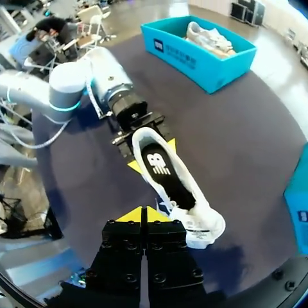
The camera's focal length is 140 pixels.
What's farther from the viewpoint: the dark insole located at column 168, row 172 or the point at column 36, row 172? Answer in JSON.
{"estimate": "point at column 36, row 172"}
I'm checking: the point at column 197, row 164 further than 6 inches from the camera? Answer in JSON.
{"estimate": true}
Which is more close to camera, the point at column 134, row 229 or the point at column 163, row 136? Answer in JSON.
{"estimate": "point at column 134, row 229"}
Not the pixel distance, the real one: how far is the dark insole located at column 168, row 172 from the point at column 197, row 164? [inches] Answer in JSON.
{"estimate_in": 3.4}
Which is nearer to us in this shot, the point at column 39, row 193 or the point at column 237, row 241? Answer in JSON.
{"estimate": "point at column 237, row 241"}
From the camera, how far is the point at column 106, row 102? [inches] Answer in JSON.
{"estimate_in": 11.6}
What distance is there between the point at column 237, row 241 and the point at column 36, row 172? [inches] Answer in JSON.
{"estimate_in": 77.9}
